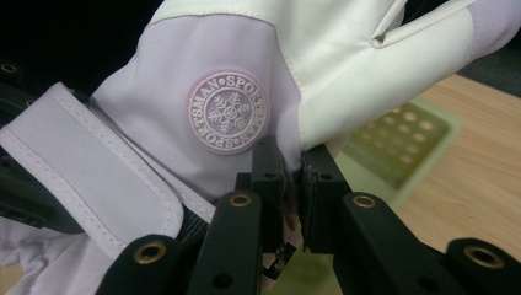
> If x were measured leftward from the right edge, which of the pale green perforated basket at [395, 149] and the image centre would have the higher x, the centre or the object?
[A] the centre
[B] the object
[A] the centre
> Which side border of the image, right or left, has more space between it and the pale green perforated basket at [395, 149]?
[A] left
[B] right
[A] left
